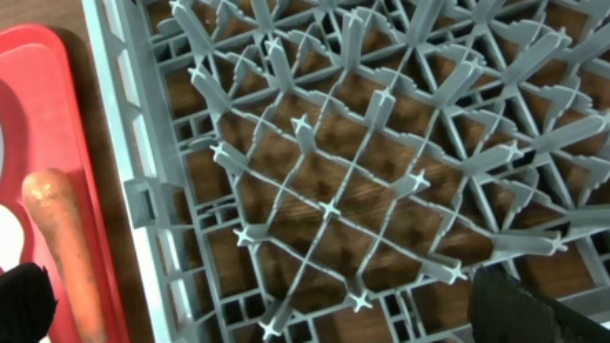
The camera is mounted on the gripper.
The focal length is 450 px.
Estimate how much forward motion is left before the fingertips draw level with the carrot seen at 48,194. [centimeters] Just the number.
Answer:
21.7
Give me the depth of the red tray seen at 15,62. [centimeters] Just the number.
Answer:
41.5
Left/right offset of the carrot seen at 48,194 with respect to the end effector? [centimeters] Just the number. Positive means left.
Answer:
16.2
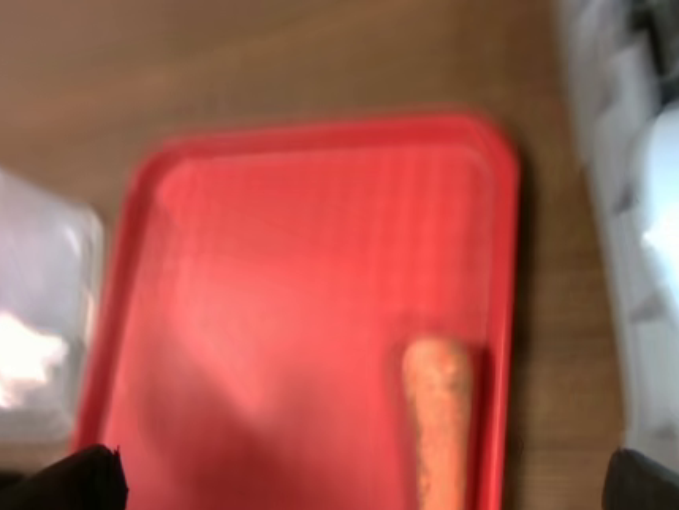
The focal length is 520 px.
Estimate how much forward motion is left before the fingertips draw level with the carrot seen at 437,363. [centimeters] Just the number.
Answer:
15.8
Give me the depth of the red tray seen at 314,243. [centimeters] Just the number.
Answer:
35.6
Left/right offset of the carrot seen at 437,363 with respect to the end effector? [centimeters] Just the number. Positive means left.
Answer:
-4.0
